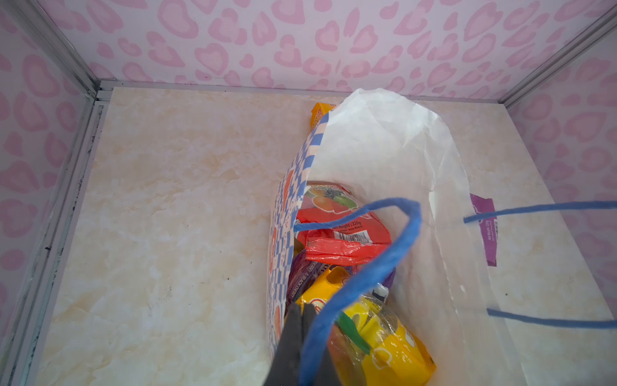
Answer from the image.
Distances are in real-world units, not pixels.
Point (368, 117) and point (49, 153) sit about 24.2 in from each other.
Measured from the camera, point (308, 252) is 9.2 in away.
Point (523, 150) appears at a camera distance of 24.8 in.
The estimated depth of point (95, 81) from the camera is 20.2 in.
Point (368, 117) sits 8.6 in from the camera.
Measured from the camera, point (119, 274) is 14.5 in away.
From the viewpoint of this photo, point (132, 264) is 14.9 in away.
